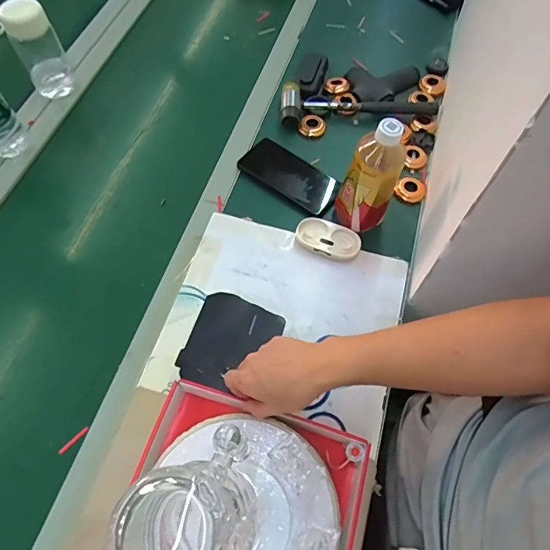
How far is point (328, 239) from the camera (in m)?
0.643
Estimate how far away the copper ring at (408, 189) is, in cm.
70.7
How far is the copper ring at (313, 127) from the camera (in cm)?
76.5
